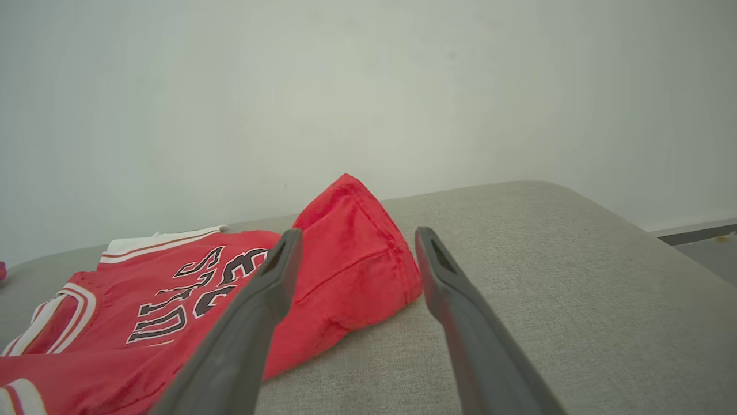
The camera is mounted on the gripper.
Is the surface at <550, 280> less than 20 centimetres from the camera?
No.
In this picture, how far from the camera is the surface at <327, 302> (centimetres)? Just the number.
21.1
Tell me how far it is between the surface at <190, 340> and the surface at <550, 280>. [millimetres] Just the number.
317
